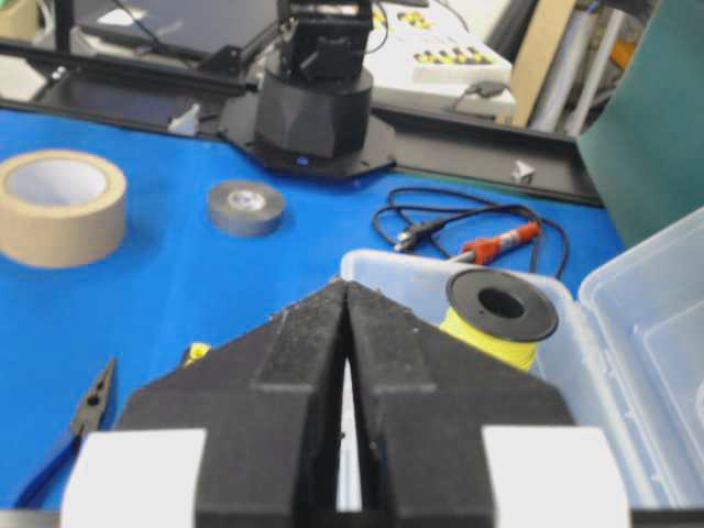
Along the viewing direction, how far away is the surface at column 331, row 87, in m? 0.714
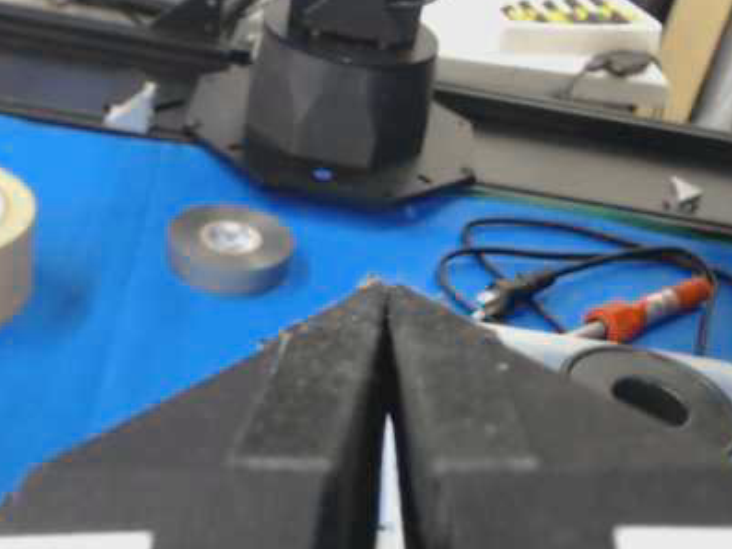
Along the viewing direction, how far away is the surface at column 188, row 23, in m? 0.988
